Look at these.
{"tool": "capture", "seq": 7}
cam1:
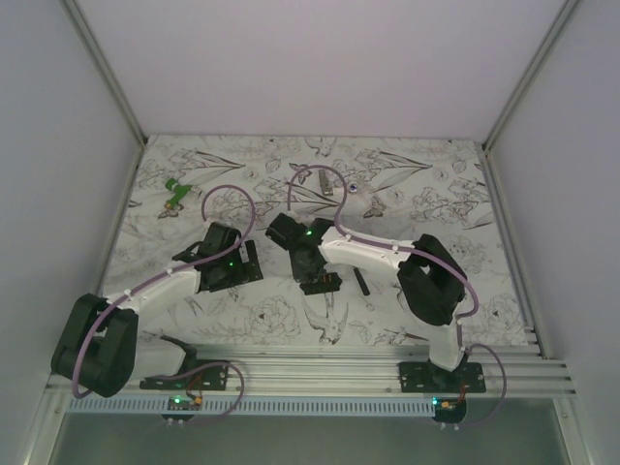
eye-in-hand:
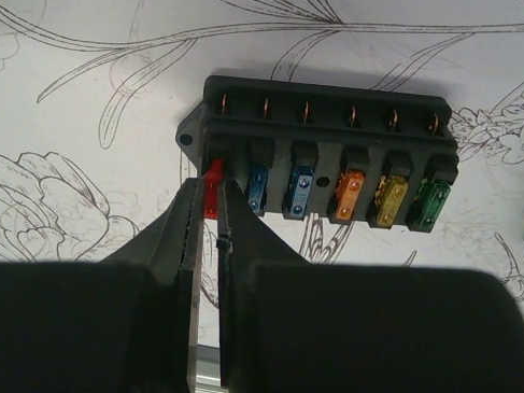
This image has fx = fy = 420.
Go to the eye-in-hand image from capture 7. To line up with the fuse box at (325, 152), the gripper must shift right.
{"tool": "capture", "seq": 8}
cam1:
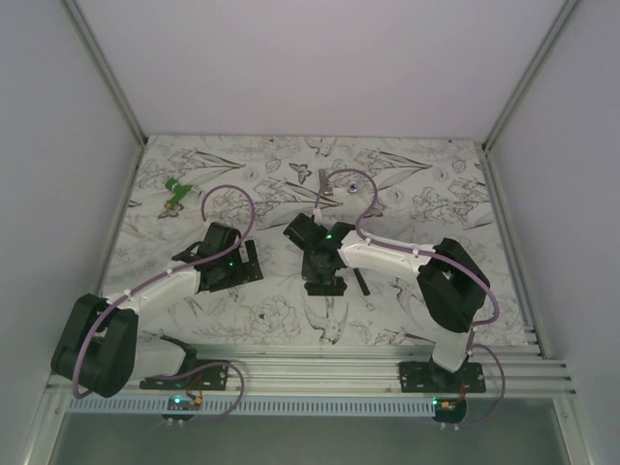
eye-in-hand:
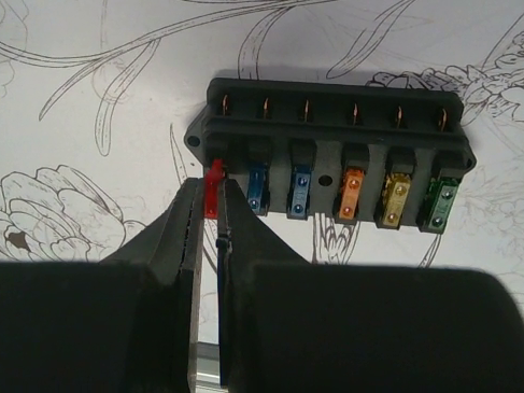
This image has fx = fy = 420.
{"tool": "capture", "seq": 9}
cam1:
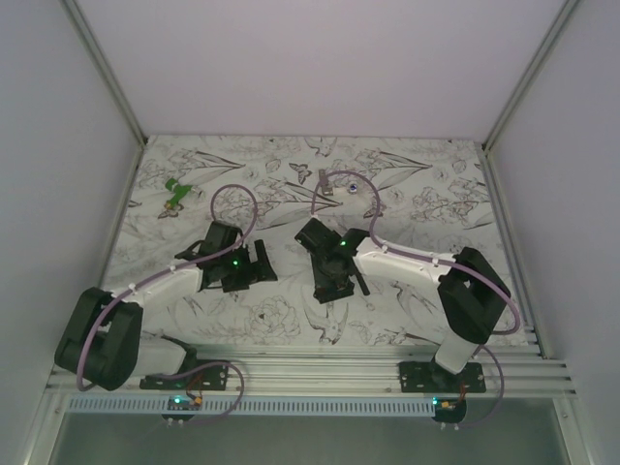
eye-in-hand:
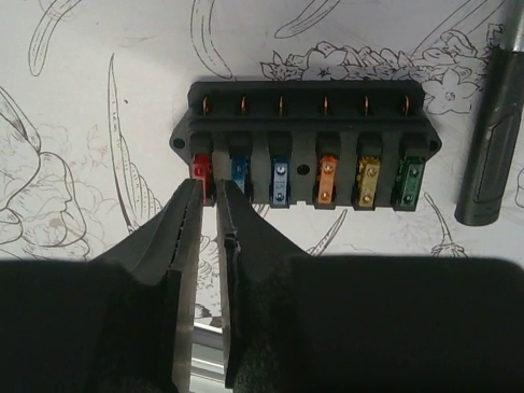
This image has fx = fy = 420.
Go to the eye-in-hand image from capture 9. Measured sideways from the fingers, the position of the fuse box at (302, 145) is 3.9 cm right.
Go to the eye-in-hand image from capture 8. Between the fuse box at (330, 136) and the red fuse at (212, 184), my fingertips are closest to the red fuse.
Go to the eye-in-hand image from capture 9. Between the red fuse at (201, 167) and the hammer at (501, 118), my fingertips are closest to the red fuse.
